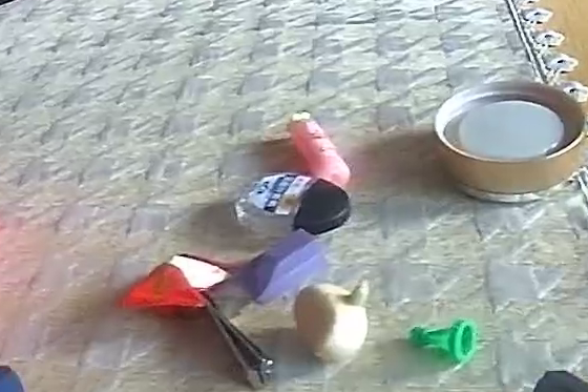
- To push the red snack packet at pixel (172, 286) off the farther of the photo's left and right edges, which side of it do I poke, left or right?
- left
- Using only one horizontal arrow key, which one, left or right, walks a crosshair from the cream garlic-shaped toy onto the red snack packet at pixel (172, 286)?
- left
